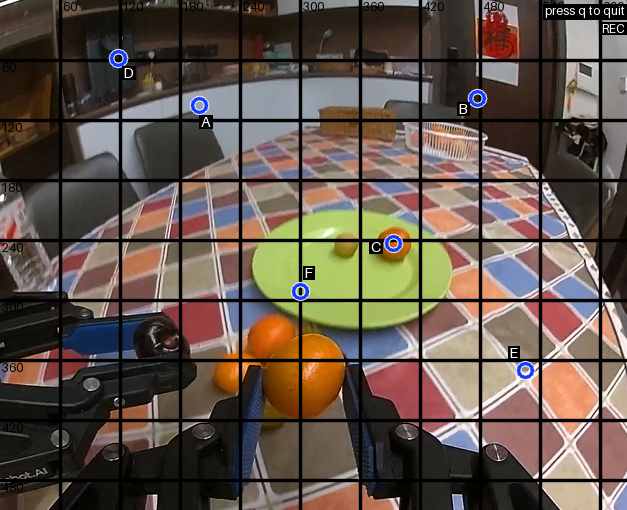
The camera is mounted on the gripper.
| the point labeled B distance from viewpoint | 185.4 centimetres |
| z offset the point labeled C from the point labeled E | 12.3 centimetres |
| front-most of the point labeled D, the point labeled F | the point labeled F |
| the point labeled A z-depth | 124.8 centimetres |
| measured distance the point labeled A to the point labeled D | 54.9 centimetres |
